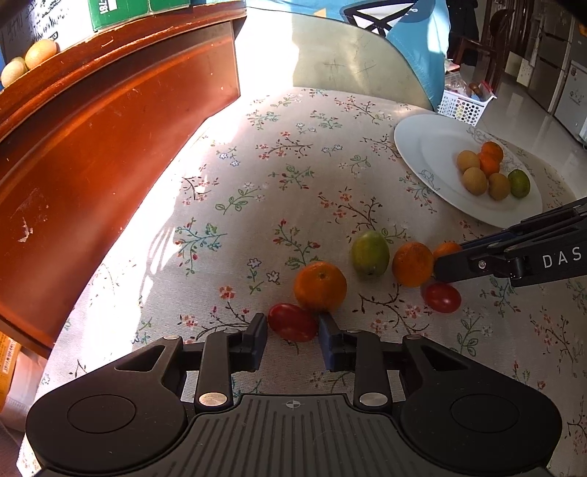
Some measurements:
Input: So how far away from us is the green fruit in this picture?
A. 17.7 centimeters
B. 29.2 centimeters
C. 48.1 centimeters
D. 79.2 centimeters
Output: A
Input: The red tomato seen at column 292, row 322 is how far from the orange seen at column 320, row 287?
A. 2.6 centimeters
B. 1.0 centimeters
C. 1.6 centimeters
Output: A
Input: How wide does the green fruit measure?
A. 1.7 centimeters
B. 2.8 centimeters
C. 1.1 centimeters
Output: B
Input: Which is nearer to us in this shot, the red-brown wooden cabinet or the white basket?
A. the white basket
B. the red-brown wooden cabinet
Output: B
